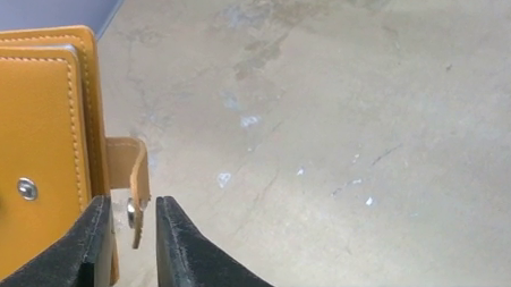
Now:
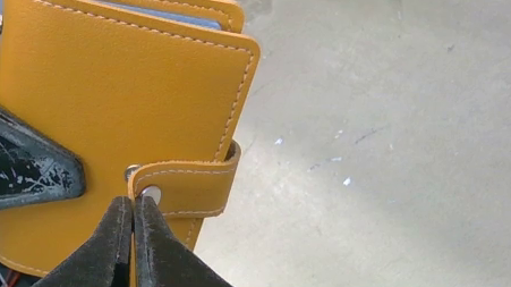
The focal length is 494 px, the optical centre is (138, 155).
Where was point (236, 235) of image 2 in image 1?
[270, 264]
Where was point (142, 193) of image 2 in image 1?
moved
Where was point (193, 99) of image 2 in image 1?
moved
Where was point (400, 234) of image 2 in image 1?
[427, 245]
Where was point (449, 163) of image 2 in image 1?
[463, 173]
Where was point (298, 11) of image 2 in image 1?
[304, 53]
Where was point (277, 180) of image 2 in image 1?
[303, 208]
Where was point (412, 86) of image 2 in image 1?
[418, 106]
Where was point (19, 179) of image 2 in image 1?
moved
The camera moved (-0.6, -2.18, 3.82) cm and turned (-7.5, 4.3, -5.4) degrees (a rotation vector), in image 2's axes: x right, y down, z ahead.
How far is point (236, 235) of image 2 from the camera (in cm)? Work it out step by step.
In image 1: (270, 264)
Lens distortion: small
Corrected for the turn = (270, 264) rotated by (7.5, -4.3, 5.4) degrees = (221, 206)
Disparity in y = 206 - 235 = -29 px
Pixels from centre = 206 - 155 = 51 px
Depth = (focal length · move down - pixels from centre · move ahead) / disparity = (494 · (-2.18) - 51 · 3.82) / (-29) = (-1076.92 - 194.82) / (-29) = -1271.74 / (-29) = 43.9 cm
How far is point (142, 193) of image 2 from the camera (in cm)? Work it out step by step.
In image 1: it moved, so can't triangulate
Depth ≈ 15.0 cm
